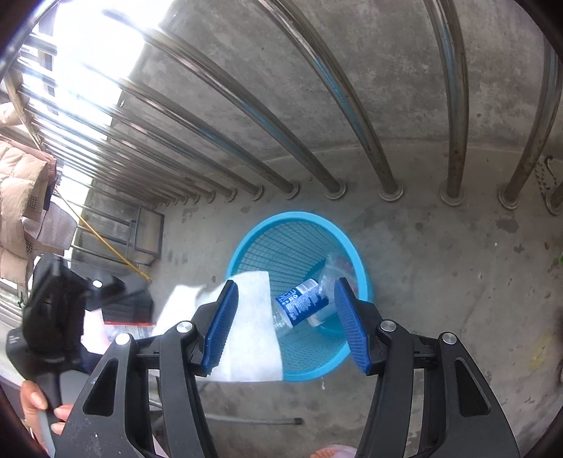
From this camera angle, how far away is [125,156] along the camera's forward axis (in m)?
0.721

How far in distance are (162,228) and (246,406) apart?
1.133 m

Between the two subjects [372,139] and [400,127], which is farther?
[400,127]

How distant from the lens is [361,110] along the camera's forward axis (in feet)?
0.824

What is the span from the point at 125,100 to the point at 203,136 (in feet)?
1.269

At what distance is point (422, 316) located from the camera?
358 millimetres

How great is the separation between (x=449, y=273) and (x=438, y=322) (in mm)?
105

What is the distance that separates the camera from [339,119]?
1.500 ft

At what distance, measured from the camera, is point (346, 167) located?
54.9 centimetres

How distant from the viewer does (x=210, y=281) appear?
76.2cm

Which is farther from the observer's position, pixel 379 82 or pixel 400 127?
pixel 400 127

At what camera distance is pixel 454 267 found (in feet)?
1.136

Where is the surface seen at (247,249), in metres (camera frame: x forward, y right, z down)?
(0.370, -0.068, 0.029)

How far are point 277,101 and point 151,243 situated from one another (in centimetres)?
110.9

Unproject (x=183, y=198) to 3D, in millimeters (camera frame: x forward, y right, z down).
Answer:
(1106, -580, -193)

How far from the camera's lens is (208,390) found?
61.8 cm
